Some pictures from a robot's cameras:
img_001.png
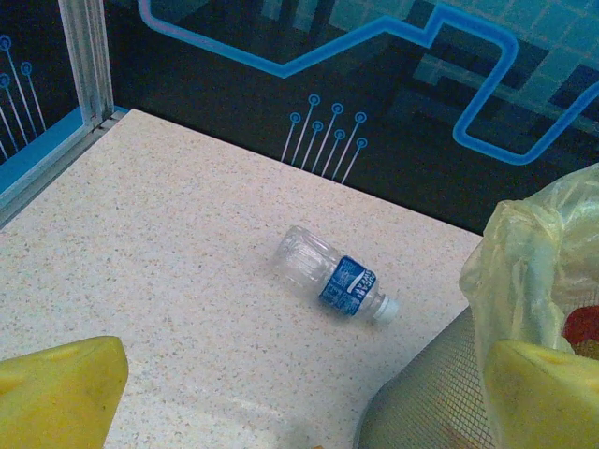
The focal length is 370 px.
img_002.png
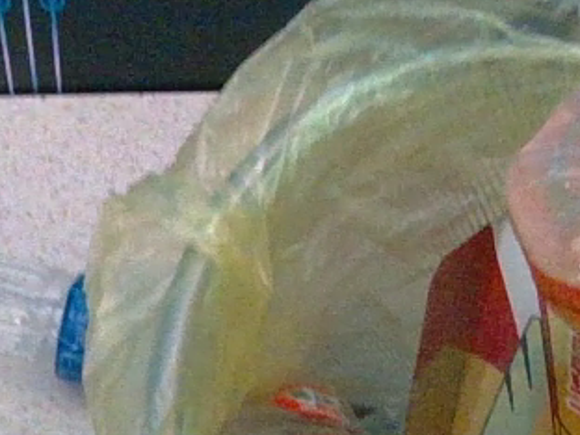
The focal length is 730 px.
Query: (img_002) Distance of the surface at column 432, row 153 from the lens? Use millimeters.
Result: 233 millimeters.
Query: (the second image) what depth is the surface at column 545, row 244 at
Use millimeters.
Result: 164 millimeters.
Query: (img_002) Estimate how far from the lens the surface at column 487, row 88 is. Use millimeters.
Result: 223 millimeters.
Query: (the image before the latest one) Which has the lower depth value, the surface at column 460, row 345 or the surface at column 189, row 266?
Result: The surface at column 460, row 345.
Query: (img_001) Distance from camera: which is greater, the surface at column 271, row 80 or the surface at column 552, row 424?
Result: The surface at column 271, row 80.
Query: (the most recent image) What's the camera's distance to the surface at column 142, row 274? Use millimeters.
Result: 162 millimeters.
